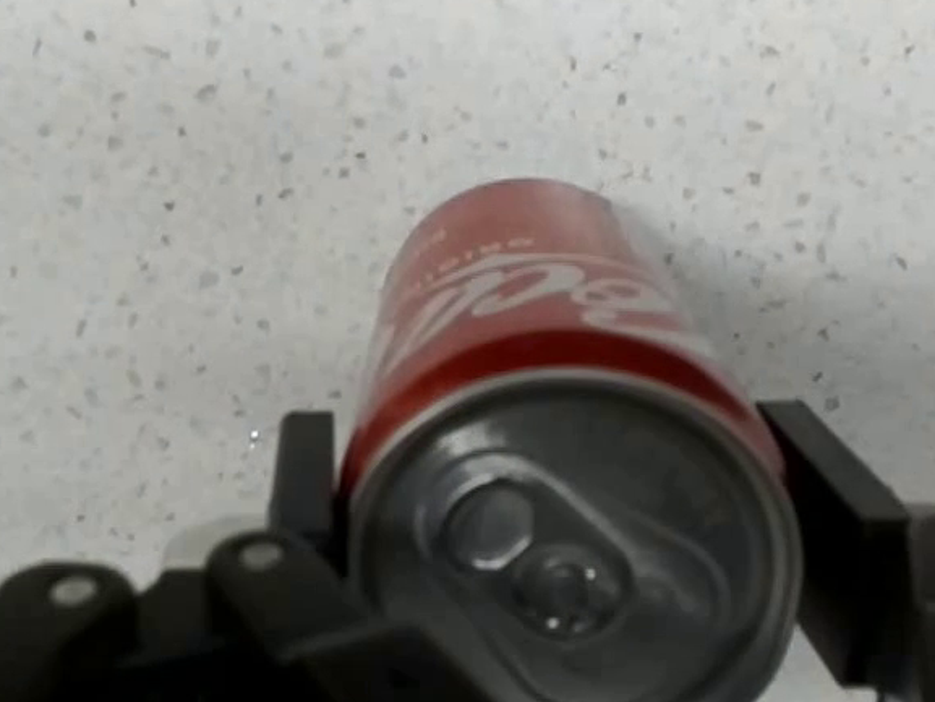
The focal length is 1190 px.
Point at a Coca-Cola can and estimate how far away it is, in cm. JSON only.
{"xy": [564, 464], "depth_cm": 13.9}
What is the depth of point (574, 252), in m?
0.18
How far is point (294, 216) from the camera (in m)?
0.25
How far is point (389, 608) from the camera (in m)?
0.14
